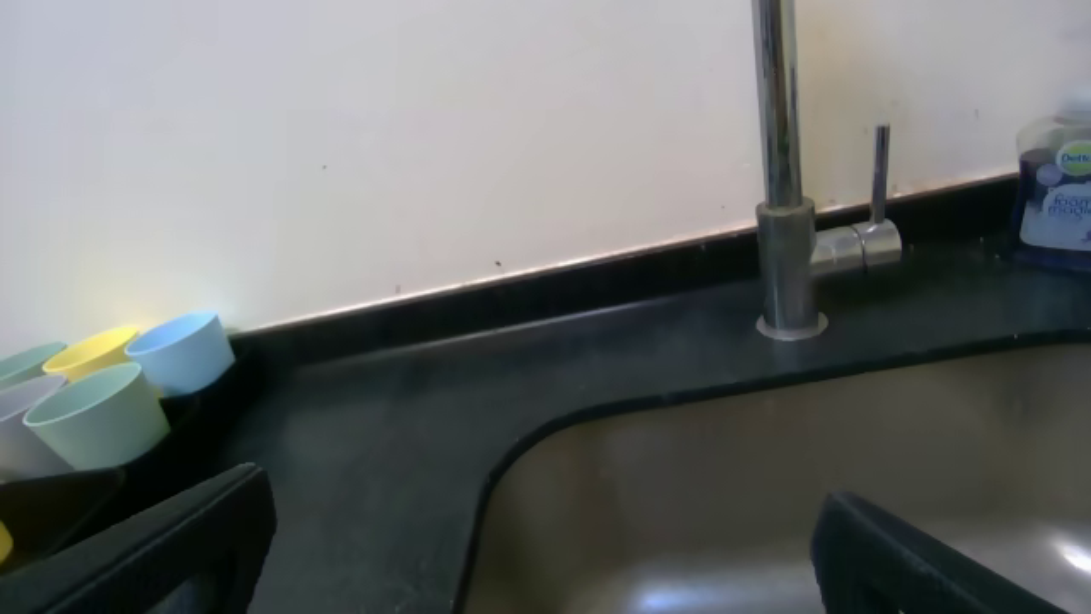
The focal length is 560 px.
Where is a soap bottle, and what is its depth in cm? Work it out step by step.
Pixel: (1050, 220)
Edges: (1050, 116), (1050, 265)
Apparent size = 265 − 116 = 149 px
Physical size ≈ 10.2 cm
Depth = focal length × physical size / apparent size = 560 × 10.2 / 149 = 38.3 cm
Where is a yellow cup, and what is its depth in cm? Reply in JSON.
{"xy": [96, 352], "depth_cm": 51.4}
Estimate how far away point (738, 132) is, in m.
0.44
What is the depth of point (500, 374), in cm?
43.9
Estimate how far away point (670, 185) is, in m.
0.46
